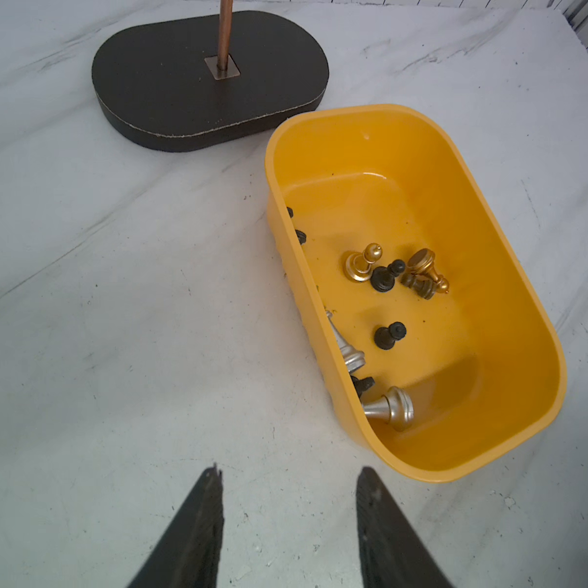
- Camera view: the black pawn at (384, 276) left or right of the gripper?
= right
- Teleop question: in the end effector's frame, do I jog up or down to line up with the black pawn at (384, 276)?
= down
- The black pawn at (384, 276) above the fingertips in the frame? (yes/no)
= yes
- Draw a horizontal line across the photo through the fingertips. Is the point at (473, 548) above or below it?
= below
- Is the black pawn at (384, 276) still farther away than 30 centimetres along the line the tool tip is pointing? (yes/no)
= no
